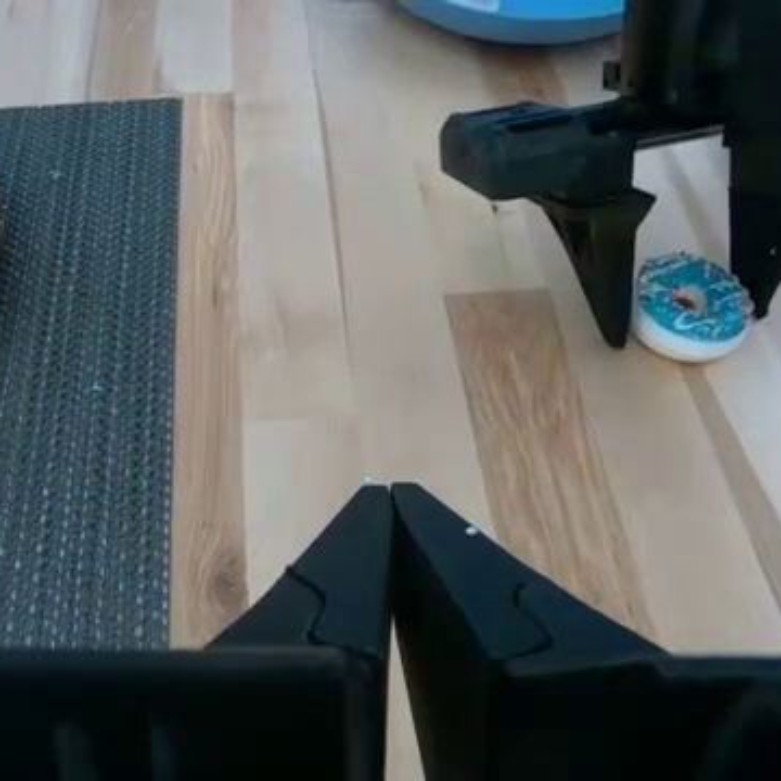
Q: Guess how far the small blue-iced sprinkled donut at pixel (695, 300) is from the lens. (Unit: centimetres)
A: Maybe 28.0 cm.
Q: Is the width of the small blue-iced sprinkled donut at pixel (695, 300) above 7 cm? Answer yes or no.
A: No
